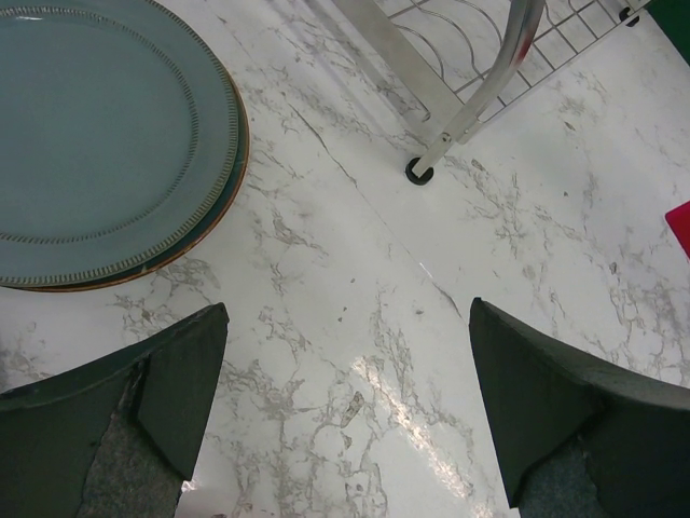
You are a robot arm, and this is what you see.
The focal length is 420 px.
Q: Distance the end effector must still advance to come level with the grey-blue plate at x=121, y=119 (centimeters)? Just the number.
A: 17.6
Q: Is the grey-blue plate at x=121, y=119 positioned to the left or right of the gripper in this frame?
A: left
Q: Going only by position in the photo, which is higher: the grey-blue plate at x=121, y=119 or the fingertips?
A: the grey-blue plate at x=121, y=119
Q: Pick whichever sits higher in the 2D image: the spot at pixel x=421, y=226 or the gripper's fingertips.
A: the spot at pixel x=421, y=226
